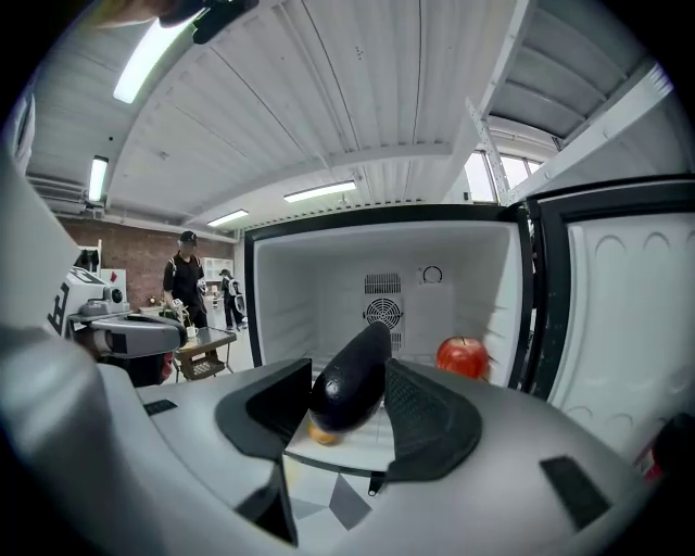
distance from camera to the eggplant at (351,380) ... 8.9 cm
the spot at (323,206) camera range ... 367.5 cm
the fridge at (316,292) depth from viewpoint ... 42.1 cm
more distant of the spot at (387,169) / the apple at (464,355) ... The spot at (387,169)
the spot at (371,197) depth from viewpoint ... 332.1 cm
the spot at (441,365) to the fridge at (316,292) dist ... 31.9 cm
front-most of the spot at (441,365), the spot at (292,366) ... The spot at (292,366)
